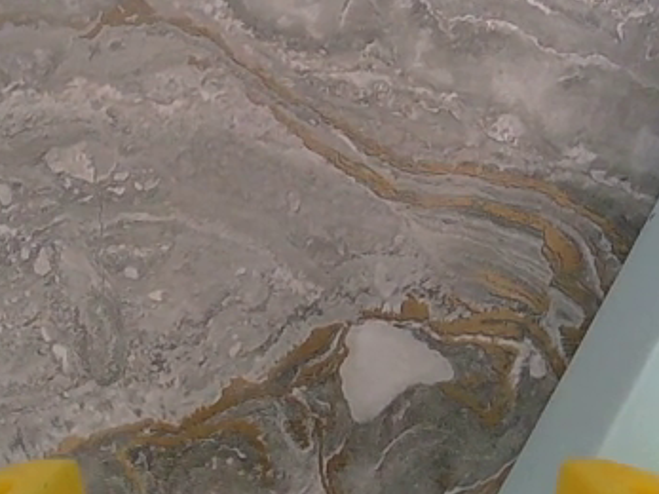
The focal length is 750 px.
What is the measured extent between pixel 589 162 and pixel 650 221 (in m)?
0.02

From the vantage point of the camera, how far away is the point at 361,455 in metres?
0.15

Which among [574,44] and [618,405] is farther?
[574,44]

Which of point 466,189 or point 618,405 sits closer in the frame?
point 618,405

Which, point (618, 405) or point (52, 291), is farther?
point (52, 291)

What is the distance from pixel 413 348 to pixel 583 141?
5.4 cm

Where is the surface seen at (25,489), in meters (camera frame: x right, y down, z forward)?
(-0.033, 0.026, 0.080)

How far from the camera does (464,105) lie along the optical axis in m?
0.15

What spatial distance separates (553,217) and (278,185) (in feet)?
0.18

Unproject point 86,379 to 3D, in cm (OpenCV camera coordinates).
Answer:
(-4.8, 2.6, 14.8)

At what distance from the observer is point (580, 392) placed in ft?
0.43

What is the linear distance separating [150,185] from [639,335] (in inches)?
3.73

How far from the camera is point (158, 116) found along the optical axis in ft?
0.50

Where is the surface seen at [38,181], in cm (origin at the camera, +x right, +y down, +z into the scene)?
(-6.0, -1.4, 15.1)

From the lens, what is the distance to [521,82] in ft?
0.50

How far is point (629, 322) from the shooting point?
12.5 cm

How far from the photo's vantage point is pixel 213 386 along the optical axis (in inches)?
5.80

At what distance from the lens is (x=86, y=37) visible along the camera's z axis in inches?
6.07

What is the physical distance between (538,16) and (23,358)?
126 mm

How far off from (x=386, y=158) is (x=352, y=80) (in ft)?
0.06

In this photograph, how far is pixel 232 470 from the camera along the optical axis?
0.479 ft
